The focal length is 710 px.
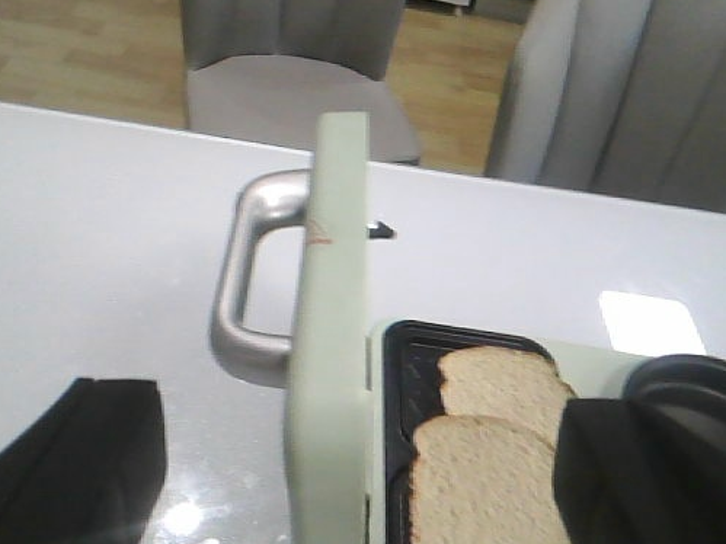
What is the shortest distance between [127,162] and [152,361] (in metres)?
0.269

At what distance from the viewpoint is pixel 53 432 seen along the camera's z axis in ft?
0.307

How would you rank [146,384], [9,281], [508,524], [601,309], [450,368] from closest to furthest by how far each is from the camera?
1. [146,384]
2. [508,524]
3. [450,368]
4. [9,281]
5. [601,309]

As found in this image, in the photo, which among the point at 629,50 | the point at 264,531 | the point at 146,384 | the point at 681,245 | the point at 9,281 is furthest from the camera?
the point at 629,50

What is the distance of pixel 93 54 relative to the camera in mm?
2417

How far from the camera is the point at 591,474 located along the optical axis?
0.308ft

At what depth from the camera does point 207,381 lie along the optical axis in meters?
0.554

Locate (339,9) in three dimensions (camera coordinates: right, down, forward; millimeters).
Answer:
(-51, -573, 1561)

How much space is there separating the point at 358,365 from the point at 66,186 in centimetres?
52.1

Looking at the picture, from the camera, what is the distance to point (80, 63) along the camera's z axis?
236.4cm

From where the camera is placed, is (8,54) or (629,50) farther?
(8,54)

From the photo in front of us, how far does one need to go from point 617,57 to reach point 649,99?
9.6cm

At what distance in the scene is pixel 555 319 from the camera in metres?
0.679

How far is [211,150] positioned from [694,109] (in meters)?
0.882

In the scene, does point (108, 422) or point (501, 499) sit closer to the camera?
point (108, 422)

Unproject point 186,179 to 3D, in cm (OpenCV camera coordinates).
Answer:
(-18.1, -9.5, 73.4)

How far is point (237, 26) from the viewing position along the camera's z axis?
5.056 feet

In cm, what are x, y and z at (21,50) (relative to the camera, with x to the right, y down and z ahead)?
(-112.1, -72.7, 235.8)

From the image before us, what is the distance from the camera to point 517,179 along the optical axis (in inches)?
50.03

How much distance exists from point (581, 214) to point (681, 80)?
1.869ft

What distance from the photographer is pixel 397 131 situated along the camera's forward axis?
146.9cm

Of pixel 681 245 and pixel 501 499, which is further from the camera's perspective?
pixel 681 245

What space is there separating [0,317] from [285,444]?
0.395m
